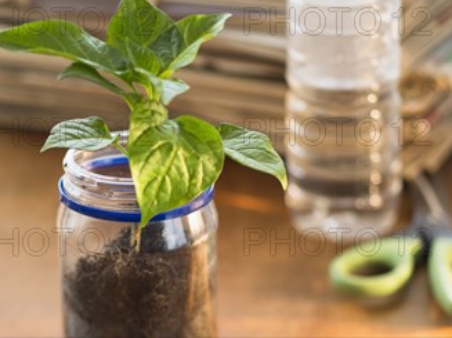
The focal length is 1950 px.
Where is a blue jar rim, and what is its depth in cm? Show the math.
Position in the image: (130, 214)
Endpoints: (60, 197), (210, 202)
Apparent span = sqrt((210 - 60)^2 + (202 - 197)^2) = 150 px
Real span ≈ 6.7 cm
Distance from the camera = focal length * real span / apparent span = 1950 * 6.7 / 150 = 87.1 cm
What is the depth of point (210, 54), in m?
1.11
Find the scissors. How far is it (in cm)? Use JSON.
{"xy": [438, 261], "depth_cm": 98.6}
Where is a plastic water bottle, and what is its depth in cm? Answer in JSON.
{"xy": [344, 65], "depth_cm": 108.7}
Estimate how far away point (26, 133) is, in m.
1.18
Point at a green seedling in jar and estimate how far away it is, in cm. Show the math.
Position in the image: (148, 98)
Endpoints: (38, 21), (284, 186)
Apparent span = sqrt((284 - 38)^2 + (186 - 21)^2) = 296 px
Real span ≈ 13.1 cm
Distance from the camera = focal length * real span / apparent span = 1950 * 13.1 / 296 = 86.3 cm
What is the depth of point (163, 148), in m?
0.84
